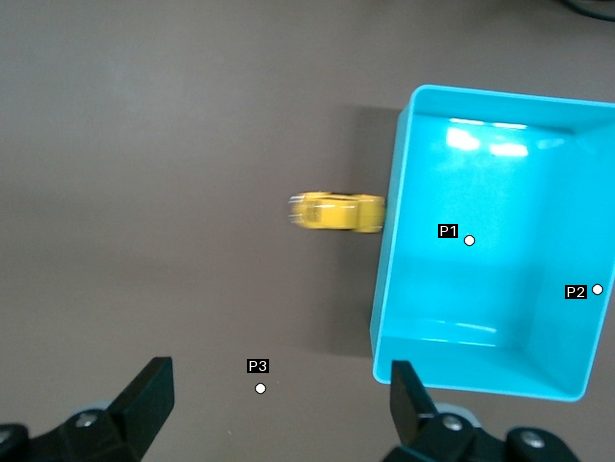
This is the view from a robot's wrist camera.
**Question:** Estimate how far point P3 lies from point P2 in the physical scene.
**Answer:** 0.435 m.

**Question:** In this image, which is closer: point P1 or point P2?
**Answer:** Point P2.

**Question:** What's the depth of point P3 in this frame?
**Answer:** 0.530 m.

